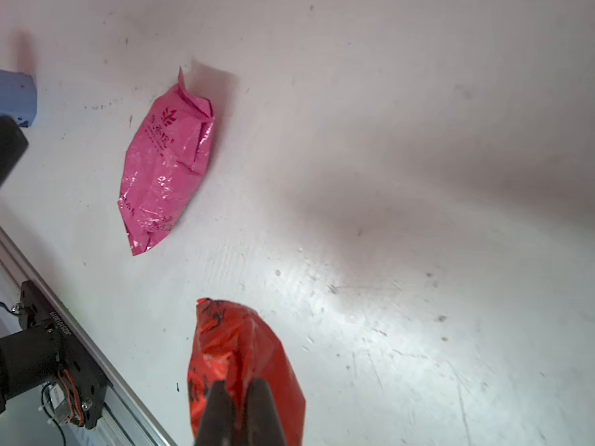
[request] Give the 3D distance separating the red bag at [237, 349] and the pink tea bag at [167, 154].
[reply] Around 165mm, point to point.
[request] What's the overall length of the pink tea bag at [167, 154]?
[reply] Somewhere around 116mm.
